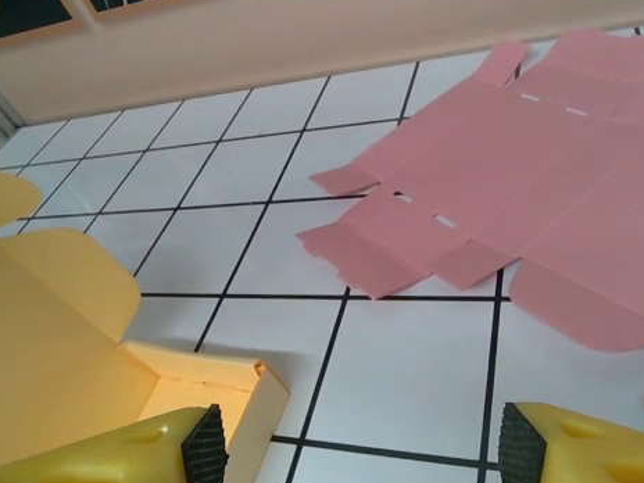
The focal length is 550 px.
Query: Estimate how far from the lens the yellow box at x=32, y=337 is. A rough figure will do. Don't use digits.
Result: Thirty centimetres.
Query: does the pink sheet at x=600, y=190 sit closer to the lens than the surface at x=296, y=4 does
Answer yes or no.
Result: Yes.
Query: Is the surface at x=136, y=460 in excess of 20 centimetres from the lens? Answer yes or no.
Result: No.
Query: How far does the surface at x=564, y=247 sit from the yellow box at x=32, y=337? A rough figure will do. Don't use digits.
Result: Thirty-one centimetres.
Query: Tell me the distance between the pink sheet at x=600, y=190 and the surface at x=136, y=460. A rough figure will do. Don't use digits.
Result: Thirty-five centimetres.
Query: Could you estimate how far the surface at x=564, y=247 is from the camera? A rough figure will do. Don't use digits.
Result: Thirty-three centimetres.
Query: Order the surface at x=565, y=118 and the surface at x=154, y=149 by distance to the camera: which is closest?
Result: The surface at x=565, y=118.
